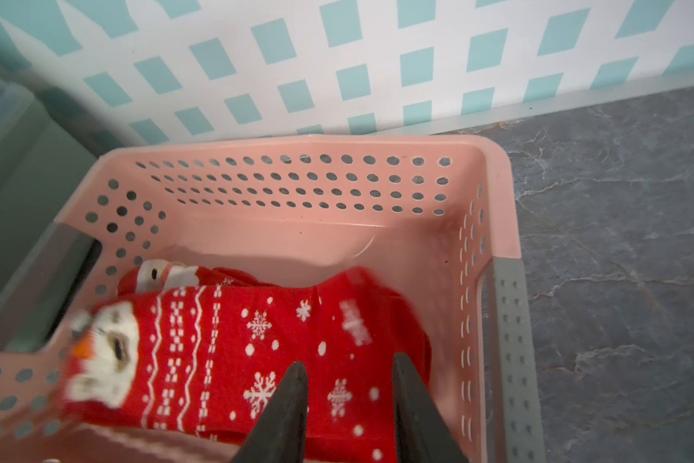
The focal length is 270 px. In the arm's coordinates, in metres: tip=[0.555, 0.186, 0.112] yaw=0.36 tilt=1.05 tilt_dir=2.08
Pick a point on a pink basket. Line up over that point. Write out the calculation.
Pink basket: at (289, 209)
Where the gripper would land: (372, 393)
Offset right in the image ≈ -0.073 m
Offset up in the image ≈ 0.135 m
Image right, in the arm's axes = (cos(yaw), sin(yaw)) = (cos(0.36), sin(0.36)) = (0.936, 0.352)
Image up, in the arm's axes = (-sin(yaw), cos(yaw)) = (-0.352, 0.936)
Move = offset right * image right + offset up * image up = -0.073 * (0.936, 0.352) + 0.135 * (-0.352, 0.936) = (-0.116, 0.101) m
Target = tip + move = (0.555, 0.186) + (-0.116, 0.101) = (0.439, 0.287) m
Distance to move = sqrt((-0.116)^2 + 0.101^2) = 0.154 m
Lined up already (within 0.02 m)? 0.154 >= 0.02, so no
